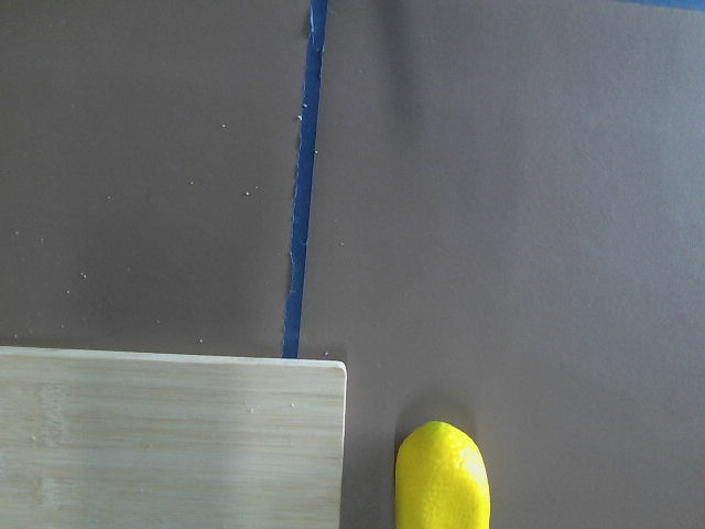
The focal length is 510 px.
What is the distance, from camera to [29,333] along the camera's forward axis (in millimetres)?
314

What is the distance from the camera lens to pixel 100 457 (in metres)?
0.305

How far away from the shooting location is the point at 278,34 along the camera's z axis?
31.2 centimetres

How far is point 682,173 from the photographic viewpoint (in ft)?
1.065

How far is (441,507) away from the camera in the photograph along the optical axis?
28.0 cm

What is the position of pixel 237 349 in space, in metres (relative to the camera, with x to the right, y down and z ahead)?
(-0.073, 0.054, 0.319)

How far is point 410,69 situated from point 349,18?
0.160 ft

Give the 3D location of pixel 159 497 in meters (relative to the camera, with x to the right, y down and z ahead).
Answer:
(-0.118, 0.142, 0.308)

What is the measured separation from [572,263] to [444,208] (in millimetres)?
89

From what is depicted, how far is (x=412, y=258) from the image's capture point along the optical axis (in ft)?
1.052

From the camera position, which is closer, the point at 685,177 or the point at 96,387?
the point at 96,387

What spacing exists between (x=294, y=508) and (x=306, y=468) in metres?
0.026

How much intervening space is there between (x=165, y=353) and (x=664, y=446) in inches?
12.86

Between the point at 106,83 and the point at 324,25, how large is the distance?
0.451 ft

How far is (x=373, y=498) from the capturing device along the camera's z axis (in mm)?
325

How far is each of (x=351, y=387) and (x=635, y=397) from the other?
18.4cm

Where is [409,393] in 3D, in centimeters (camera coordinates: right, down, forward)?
(3.5, 8.3, 32.4)

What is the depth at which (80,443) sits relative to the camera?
0.304 m

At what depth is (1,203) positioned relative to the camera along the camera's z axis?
0.311 m
